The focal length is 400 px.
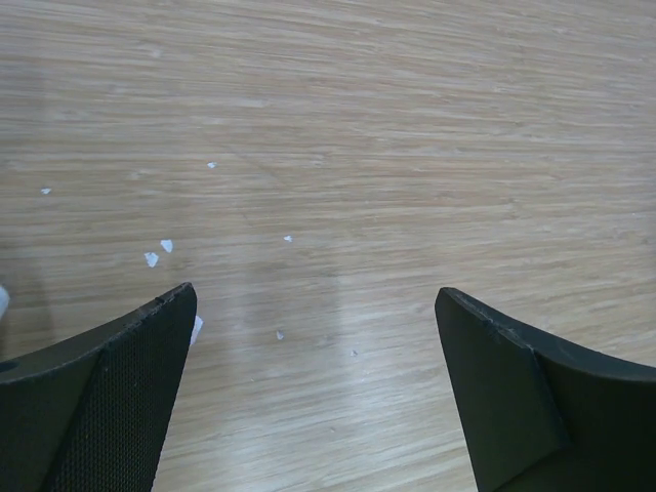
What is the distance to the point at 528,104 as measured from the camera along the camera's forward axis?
0.320m

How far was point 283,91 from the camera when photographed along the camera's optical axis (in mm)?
250

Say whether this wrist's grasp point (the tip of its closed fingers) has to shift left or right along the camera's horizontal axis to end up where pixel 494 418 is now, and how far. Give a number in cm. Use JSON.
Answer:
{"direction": "right", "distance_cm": 4.8}

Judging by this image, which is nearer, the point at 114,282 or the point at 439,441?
the point at 114,282

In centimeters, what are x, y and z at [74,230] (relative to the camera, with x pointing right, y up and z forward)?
(-12.6, 0.9, 19.8)

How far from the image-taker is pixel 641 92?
1.221 ft

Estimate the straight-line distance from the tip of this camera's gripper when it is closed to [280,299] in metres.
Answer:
0.081

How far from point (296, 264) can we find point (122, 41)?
15.8cm

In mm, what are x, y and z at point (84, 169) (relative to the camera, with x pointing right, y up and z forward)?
(-125, 40, 204)

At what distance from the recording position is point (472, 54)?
30.9 centimetres

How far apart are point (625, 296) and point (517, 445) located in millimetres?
296

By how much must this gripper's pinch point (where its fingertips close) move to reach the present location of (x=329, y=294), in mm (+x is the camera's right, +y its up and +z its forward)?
(4, -9, 87)

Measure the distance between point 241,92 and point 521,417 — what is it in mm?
221

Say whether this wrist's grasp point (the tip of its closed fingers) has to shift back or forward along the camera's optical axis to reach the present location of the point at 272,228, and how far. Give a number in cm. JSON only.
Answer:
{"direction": "forward", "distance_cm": 8.2}

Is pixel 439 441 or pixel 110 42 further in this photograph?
pixel 439 441

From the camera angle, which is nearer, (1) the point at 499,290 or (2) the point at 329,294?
(2) the point at 329,294

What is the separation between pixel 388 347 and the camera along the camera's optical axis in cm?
24.3

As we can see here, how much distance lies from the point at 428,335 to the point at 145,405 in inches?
7.28

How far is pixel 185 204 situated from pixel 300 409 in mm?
128

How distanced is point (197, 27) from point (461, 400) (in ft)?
0.800

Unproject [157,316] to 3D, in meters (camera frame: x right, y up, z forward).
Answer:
(-0.049, -0.019, 0.115)

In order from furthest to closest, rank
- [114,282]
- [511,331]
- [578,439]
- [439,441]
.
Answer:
[439,441] → [114,282] → [511,331] → [578,439]

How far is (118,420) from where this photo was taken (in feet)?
0.305

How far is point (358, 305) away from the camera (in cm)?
24.1

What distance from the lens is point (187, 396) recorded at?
0.201m

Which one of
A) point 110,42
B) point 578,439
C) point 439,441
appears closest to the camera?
point 578,439

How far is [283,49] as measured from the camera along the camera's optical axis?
0.836ft
